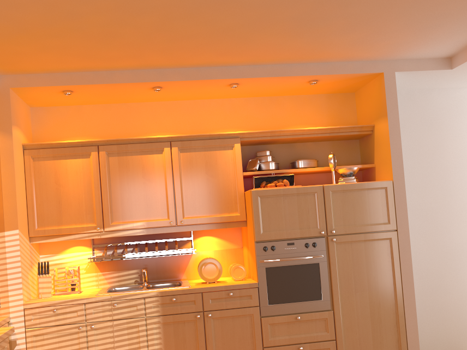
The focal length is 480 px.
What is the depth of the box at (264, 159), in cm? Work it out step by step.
Edge pixels: (256, 158), (272, 156)
Actual size ≈ 14.1 cm
Size in the image = sqrt((272 - 256)^2 + (158 - 156)^2) = 16 px
Distance = focal length * actual size / size in the image = 480 * 14.1 / 16 = 423.0 cm
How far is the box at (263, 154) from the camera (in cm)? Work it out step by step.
Edge pixels: (256, 154), (270, 152)
Actual size ≈ 13.0 cm
Size in the image = sqrt((270 - 256)^2 + (154 - 152)^2) = 14 px
Distance = focal length * actual size / size in the image = 480 * 13.0 / 14 = 445.7 cm
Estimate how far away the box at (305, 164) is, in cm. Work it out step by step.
Edge pixels: (290, 164), (317, 163)
Actual size ≈ 24.8 cm
Size in the image = sqrt((317 - 290)^2 + (164 - 163)^2) = 27 px
Distance = focal length * actual size / size in the image = 480 * 24.8 / 27 = 440.9 cm
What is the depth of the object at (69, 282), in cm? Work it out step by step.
Edge pixels: (67, 267), (67, 294)
Actual size ≈ 22.9 cm
Size in the image = 294 - 267 = 27 px
Distance = focal length * actual size / size in the image = 480 * 22.9 / 27 = 407.1 cm
